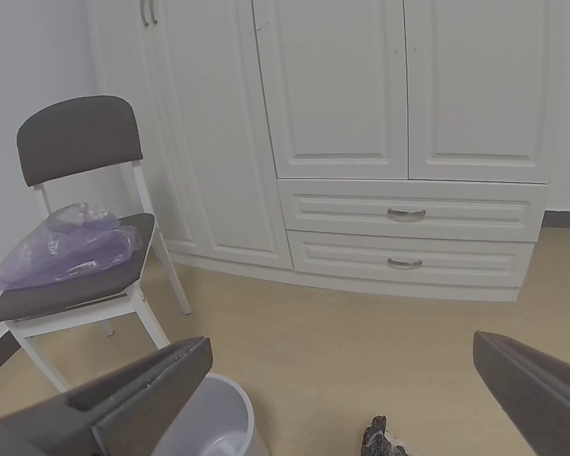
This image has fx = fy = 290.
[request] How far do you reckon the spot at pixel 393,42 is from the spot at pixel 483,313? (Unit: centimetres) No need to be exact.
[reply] Looks like 86 centimetres.
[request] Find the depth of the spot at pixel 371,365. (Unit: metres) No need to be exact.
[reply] 0.75 metres.
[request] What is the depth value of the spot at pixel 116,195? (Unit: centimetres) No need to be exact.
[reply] The spot at pixel 116,195 sits about 143 centimetres away.
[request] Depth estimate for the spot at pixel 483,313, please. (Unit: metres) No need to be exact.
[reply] Approximately 0.79 metres.
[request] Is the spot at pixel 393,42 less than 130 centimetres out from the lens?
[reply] Yes.
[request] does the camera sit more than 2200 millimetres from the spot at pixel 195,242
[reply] No.
